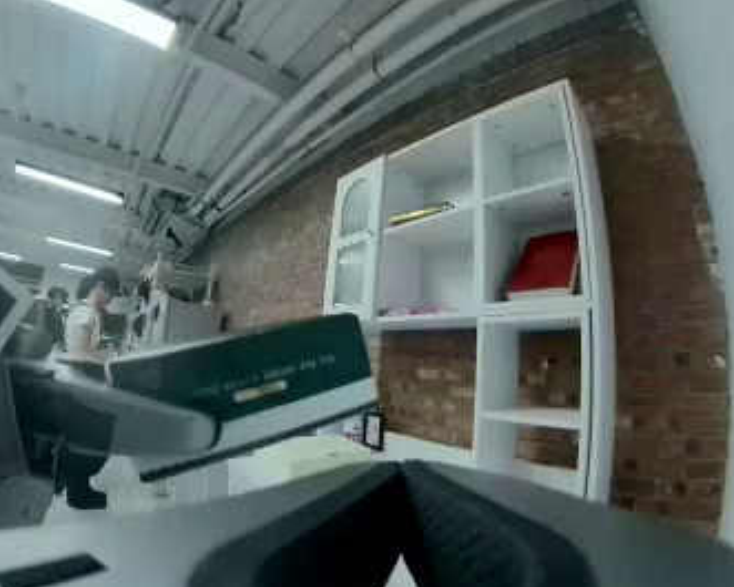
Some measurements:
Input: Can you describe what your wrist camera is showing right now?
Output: I see a room with a brick wall, a white shelving unit and pipes running along the ceiling. A dark green, book-like object with white lettering is close to me, beside a grey robotic gripper. People are visible in the background on the left.
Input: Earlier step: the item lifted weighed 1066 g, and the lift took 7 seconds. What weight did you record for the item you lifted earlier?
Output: 1066 g
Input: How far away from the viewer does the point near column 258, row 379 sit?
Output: around 19.3 centimeters
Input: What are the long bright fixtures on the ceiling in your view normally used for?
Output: They are used to light up the room.
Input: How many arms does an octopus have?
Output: An octopus has eight arms.
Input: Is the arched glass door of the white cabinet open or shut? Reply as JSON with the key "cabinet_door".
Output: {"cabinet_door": "shut"}
